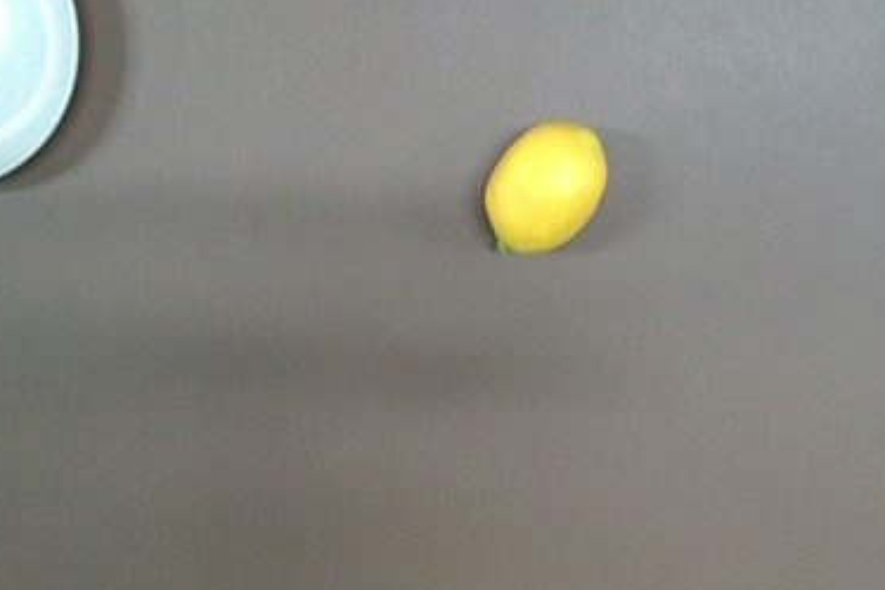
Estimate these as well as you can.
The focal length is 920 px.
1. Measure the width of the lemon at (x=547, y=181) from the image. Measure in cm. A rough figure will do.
7 centimeters
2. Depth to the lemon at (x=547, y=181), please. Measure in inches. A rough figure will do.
21 inches
